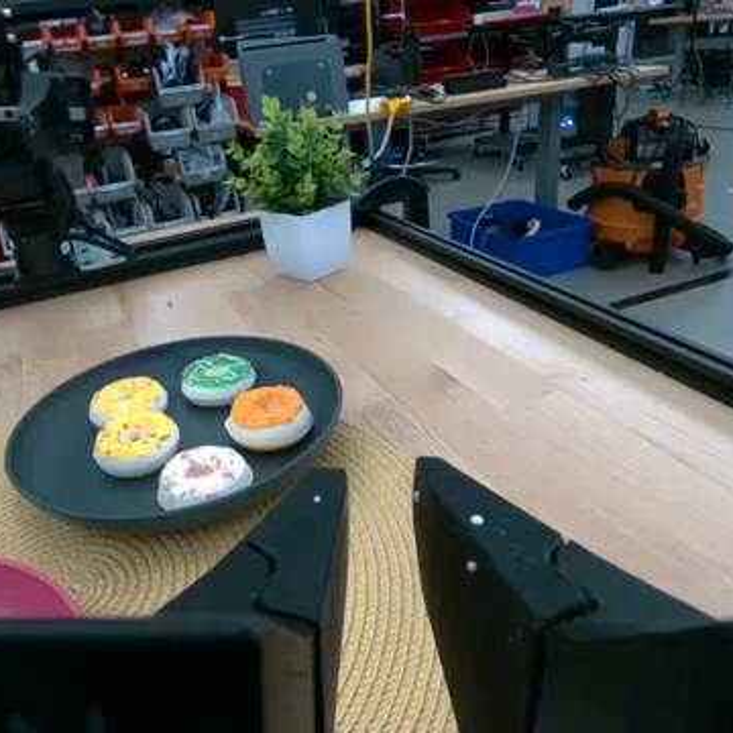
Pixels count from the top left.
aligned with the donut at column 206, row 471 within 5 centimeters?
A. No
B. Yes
A
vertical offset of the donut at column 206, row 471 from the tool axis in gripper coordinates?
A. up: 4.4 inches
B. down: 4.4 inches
B
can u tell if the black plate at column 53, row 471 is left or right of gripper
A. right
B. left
B
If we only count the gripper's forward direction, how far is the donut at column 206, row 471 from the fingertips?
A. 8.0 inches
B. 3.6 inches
A
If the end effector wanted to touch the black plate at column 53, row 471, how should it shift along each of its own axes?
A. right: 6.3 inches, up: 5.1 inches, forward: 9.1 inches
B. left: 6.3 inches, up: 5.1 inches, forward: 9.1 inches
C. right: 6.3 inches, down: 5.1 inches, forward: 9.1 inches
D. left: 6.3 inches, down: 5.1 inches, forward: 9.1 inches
D
